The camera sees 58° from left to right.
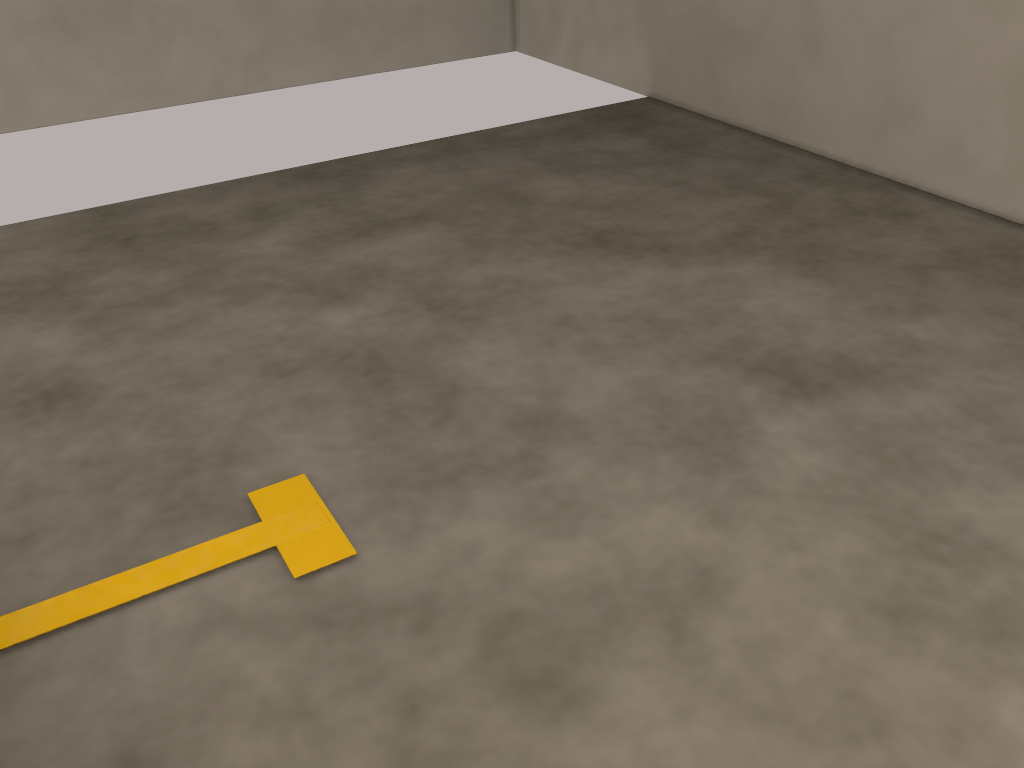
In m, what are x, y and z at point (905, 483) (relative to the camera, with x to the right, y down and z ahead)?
(0.774, 0.196, 1.799)

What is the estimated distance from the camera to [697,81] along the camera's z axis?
3917mm

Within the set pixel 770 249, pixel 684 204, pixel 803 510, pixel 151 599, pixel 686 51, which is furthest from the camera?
pixel 686 51

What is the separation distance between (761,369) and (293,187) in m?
1.930

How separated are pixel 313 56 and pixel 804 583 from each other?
3.862 meters

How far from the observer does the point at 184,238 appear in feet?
9.680

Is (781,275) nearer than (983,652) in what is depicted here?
No

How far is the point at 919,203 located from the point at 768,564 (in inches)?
75.41

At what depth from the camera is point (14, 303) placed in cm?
258.2

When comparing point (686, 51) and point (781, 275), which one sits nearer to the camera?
point (781, 275)

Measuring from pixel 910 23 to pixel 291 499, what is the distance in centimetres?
251.9

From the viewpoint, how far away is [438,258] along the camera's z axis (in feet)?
9.073

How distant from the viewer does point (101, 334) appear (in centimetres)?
241.1

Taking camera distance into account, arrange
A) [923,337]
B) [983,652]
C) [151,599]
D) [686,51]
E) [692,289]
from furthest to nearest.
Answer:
[686,51], [692,289], [923,337], [151,599], [983,652]

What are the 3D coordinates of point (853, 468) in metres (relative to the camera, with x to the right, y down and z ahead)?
(0.688, 0.170, 1.843)

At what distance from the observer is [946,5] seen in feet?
9.359

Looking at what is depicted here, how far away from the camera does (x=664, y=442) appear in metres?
1.936

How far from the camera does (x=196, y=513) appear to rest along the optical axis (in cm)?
177.8

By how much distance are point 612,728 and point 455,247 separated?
1787mm

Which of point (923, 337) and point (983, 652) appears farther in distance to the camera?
point (923, 337)

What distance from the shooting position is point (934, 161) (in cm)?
304.8

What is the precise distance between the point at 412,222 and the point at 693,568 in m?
1.765

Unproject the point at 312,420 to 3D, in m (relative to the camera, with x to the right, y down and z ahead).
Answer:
(-0.445, 0.081, 2.042)
